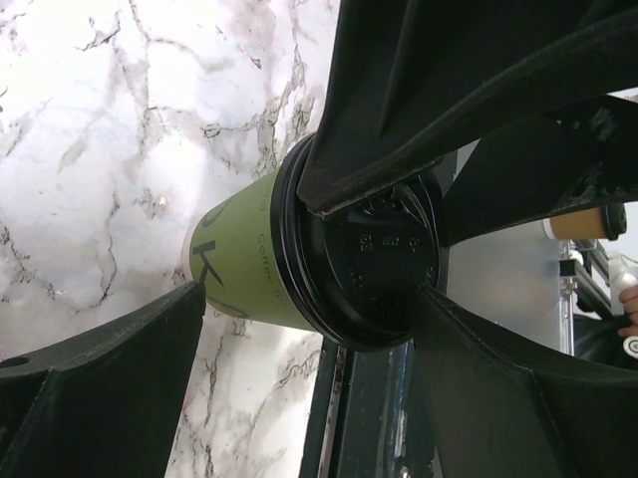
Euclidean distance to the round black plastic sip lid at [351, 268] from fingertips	3 cm.
